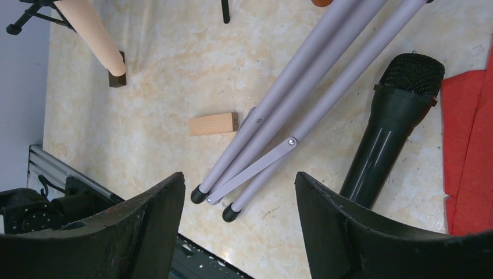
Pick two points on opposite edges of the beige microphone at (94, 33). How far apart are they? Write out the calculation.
Real span ≈ 2.9 cm
Endpoints: (85, 40), (103, 27)
Apparent span = √((103 − 85)² + (40 − 27)²) = 22 px
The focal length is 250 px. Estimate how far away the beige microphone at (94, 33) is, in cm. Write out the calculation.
Distance = focal length × real span ÷ apparent span = 250 × 2.9 ÷ 22 = 33.0 cm
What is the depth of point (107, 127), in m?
0.483
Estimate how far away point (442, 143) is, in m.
0.227
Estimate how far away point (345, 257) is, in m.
0.078
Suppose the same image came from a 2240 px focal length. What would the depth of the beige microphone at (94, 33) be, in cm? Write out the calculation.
Distance = focal length × real span ÷ apparent span = 2240 × 2.9 ÷ 22 = 295.3 cm
